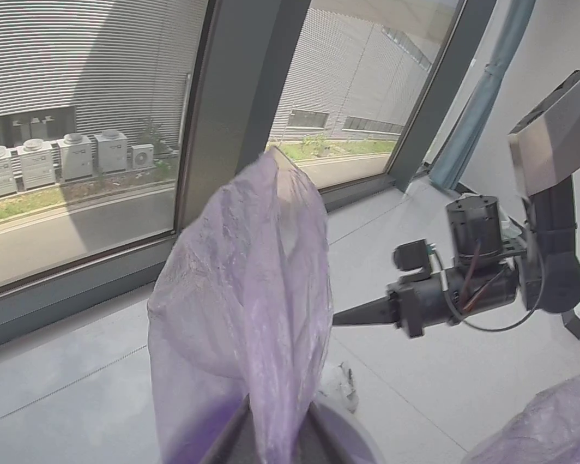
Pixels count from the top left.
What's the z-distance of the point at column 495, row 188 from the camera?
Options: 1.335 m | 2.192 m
2.192 m
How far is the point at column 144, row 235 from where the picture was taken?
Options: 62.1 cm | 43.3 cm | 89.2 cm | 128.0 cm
62.1 cm
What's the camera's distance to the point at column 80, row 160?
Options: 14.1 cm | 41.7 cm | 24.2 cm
41.7 cm
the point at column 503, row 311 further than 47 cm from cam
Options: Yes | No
Yes
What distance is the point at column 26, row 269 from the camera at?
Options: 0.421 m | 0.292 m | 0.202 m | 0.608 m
0.421 m
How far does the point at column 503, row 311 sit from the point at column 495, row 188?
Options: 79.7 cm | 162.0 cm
162.0 cm
